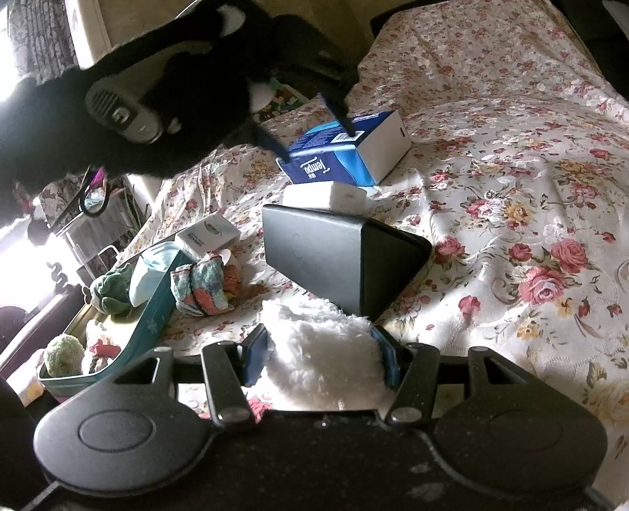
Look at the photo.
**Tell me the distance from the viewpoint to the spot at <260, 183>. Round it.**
The depth of the spot at <260, 183> is 52 cm.

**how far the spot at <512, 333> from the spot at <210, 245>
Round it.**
The distance separating the spot at <512, 333> and the spot at <210, 245> is roughly 33 cm.

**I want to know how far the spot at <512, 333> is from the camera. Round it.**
From the lens, the spot at <512, 333> is about 11 cm away.

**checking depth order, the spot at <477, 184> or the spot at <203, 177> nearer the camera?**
In the comparison between the spot at <477, 184> and the spot at <203, 177>, the closer to the camera is the spot at <477, 184>.

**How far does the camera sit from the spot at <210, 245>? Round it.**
The z-distance from the camera to the spot at <210, 245> is 34 cm.

